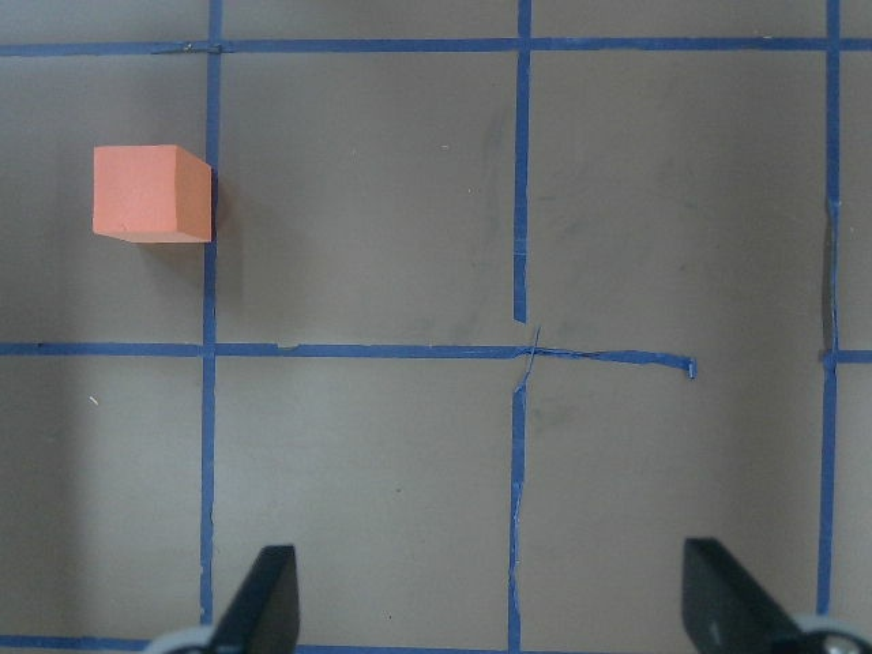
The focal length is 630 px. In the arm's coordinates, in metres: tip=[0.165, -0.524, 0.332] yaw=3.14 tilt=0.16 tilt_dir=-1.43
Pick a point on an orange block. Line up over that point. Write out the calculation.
Orange block: at (153, 190)
Going straight down, the gripper lands at: (469, 427)
Gap right in the picture ≈ -0.211 m
Gap up in the picture ≈ 0.173 m
Picture right, in the arm's axes = (cos(yaw), sin(yaw)) = (cos(3.14), sin(3.14)) = (-1.000, 0.002)
Picture up, in the arm's axes = (-sin(yaw), cos(yaw)) = (-0.002, -1.000)
Move = gap right × picture right + gap up × picture up = -0.211 × (-1.000, 0.002) + 0.173 × (-0.002, -1.000) = (0.211, -0.173) m
New position = tip + move = (0.165, -0.524) + (0.211, -0.173) = (0.376, -0.697) m
Length of the move = √(0.211² + (-0.173)²) = 0.273 m
Lined up to begin with (within 0.02 m)? 0.273 ≥ 0.02, so no
